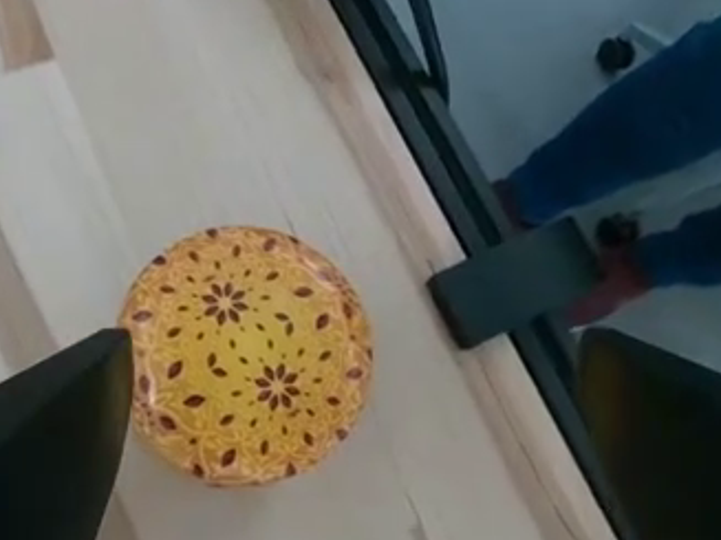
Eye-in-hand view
Input: How far back from the lens is the black rail at (x=470, y=217), in cm? Just the number.
Output: 25.0
Input: Say whether point (x=371, y=45) is located less than 34 cm from the camera that shot this. Reply YES or NO.
Output: YES.
Input: Please report the distance between the lens and the orange patterned holder at (x=245, y=353). I need it in cm. Just the number.
Output: 16.6
Input: Where along the depth axis is point (x=217, y=512), counting from the camera, in cm? Just the number.
Output: 19.4
